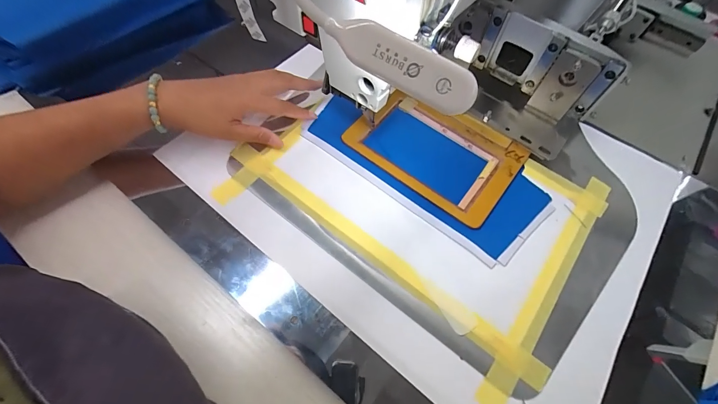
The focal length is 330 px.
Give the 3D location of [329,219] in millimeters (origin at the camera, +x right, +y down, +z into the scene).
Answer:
(-33, 19, 369)

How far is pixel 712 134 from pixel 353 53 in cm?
54.8

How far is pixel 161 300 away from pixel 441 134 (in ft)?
1.20

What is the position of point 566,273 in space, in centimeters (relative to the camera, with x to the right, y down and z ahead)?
(21.7, 7.5, 34.7)

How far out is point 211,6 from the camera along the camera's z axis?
1.771 feet

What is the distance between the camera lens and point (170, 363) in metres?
0.24

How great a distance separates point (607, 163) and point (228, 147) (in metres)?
0.47

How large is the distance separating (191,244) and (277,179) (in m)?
0.11

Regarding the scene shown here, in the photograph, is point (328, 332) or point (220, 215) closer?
point (328, 332)

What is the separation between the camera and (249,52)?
0.52m

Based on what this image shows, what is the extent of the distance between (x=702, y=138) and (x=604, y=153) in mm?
165

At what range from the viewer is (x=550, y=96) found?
0.40 m

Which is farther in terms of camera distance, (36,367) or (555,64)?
(555,64)

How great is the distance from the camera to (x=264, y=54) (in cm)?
50.4

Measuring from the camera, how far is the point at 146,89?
340 mm

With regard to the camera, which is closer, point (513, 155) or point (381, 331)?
point (381, 331)

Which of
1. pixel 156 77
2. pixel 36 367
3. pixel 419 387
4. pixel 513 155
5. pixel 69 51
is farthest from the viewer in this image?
pixel 69 51

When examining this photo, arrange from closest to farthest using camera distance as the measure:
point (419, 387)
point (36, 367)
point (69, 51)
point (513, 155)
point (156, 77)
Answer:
point (36, 367), point (419, 387), point (156, 77), point (513, 155), point (69, 51)

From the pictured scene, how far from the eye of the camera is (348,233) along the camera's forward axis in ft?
1.19

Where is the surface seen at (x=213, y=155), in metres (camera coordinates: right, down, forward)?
(-0.172, -0.055, 0.392)

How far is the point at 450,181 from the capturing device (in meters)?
0.38

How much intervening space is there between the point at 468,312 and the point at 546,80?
287 mm

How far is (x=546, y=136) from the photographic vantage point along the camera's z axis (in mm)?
440
